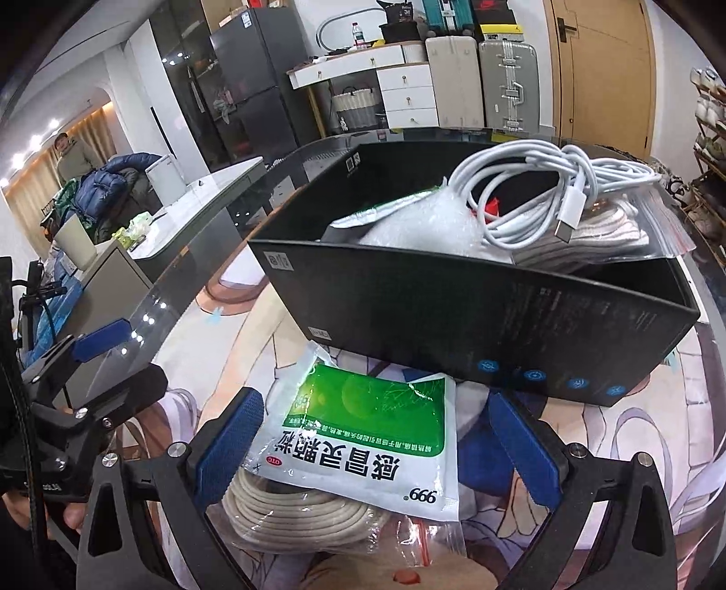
Of the spot at pixel column 252, row 255 and the spot at pixel column 467, row 190, the one in front from the camera's view is the spot at pixel column 467, row 190.
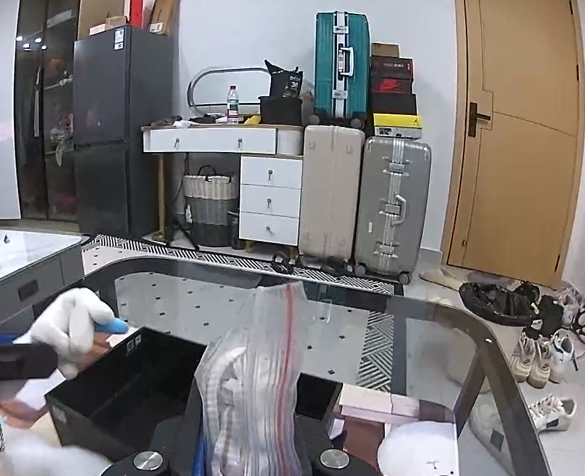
Of the spot at pixel column 481, row 238 and the box at column 124, row 394, the one in front from the camera's view is the box at column 124, row 394.
